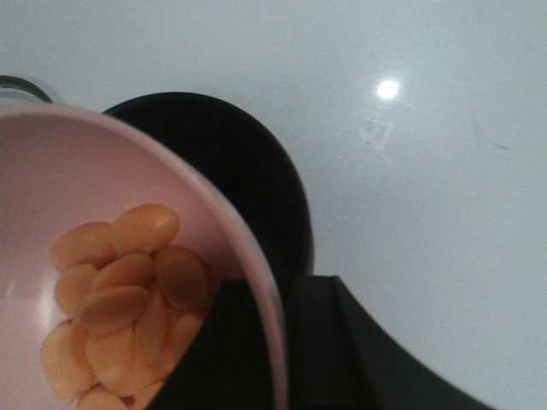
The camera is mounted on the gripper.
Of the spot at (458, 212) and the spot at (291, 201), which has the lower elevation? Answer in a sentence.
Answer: Of the spot at (458, 212) and the spot at (291, 201), the spot at (458, 212) is lower.
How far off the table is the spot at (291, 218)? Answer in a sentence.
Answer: Measured up from the table, the spot at (291, 218) is at 0.078 meters.
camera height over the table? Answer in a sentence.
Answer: The camera is 0.296 meters above the table.
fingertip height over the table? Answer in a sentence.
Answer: The fingertips are 0.177 meters off the table.
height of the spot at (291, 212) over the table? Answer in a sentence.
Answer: Measured up from the table, the spot at (291, 212) is at 0.079 meters.
